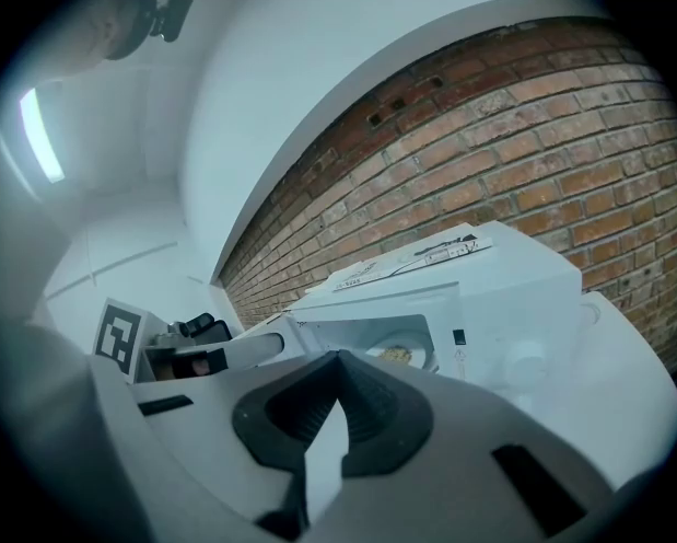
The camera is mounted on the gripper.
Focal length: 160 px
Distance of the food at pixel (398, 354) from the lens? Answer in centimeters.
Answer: 34.9 cm
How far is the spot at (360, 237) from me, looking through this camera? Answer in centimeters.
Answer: 51.7 cm
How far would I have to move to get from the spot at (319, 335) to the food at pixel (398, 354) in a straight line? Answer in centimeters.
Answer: 19.9 cm
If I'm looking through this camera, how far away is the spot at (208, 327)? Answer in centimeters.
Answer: 145.8 cm
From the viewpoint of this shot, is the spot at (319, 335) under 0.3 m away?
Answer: nope
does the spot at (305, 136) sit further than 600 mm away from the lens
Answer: nope
